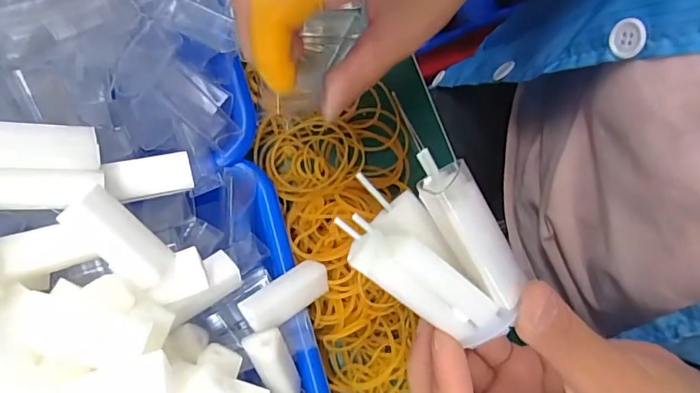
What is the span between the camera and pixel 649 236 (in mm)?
262

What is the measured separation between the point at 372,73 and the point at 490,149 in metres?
0.274

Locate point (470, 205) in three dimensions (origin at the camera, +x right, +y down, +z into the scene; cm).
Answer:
(4.3, 0.3, 17.1)

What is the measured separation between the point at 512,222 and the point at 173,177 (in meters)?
0.307

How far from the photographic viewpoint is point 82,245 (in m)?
0.201

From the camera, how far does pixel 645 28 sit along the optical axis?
0.245 metres

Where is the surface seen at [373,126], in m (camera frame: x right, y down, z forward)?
(0.015, -0.044, 0.302)

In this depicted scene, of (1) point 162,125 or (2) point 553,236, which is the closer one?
(1) point 162,125

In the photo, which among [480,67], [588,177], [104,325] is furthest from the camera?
[480,67]

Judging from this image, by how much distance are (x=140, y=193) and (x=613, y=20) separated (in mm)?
261

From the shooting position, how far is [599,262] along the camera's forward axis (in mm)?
318

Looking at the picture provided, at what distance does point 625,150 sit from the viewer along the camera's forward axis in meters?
0.266

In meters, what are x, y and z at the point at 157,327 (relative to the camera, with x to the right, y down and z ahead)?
(-0.078, 0.053, 0.194)

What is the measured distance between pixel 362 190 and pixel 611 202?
150mm

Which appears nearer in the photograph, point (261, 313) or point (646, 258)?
point (261, 313)

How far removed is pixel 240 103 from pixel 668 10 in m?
0.223

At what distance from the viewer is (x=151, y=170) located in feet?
0.748

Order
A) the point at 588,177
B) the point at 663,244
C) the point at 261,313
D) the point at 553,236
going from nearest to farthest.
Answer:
the point at 261,313
the point at 663,244
the point at 588,177
the point at 553,236

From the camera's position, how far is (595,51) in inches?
10.79

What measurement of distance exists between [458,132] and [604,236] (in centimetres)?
19.9

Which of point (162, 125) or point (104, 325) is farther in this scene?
point (162, 125)

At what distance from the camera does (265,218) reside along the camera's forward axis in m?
0.268

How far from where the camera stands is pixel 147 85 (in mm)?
258
